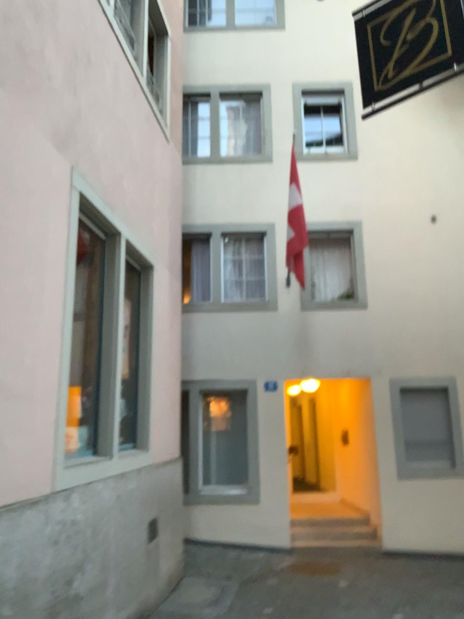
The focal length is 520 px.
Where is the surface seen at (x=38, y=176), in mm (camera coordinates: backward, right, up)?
(-3359, -1236, 811)

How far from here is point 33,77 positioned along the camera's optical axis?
332 centimetres

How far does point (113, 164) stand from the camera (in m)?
4.92

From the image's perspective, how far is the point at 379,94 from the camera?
8.03 feet

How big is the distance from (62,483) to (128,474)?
1.31 meters

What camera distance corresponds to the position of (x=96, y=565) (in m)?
3.97

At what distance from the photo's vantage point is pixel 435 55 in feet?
7.41

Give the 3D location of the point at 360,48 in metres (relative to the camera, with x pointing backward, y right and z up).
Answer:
(-2.59, 0.64, 1.26)

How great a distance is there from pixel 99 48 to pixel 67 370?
2857 mm

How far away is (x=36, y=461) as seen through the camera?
3.19 meters

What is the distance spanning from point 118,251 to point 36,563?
2709mm

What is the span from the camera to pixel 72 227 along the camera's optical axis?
12.5ft

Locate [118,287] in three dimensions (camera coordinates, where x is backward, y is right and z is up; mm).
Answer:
(-4812, -1036, 139)

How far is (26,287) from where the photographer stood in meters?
3.16

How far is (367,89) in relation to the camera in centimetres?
246

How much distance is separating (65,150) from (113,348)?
1774mm
